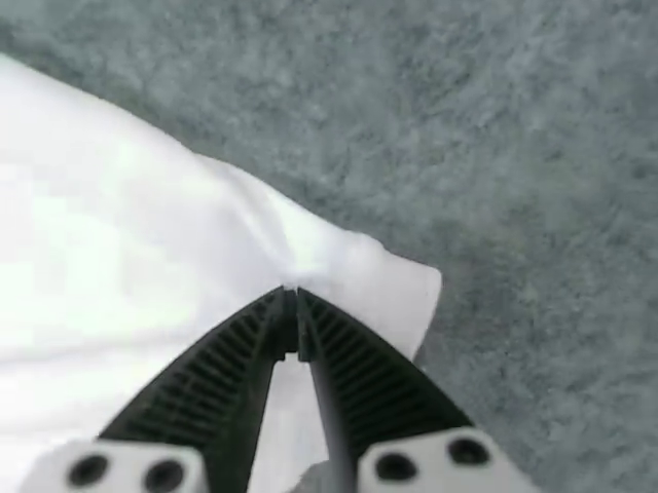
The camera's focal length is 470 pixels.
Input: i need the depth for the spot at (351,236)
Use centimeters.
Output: 11.8 cm
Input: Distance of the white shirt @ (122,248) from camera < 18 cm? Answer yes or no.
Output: yes
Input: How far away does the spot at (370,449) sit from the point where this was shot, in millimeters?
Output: 79 mm
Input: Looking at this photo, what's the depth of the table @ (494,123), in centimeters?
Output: 10.8 cm
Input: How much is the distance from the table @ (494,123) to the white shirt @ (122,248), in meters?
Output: 0.094 m
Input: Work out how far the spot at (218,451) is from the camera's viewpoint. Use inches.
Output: 3.1 in
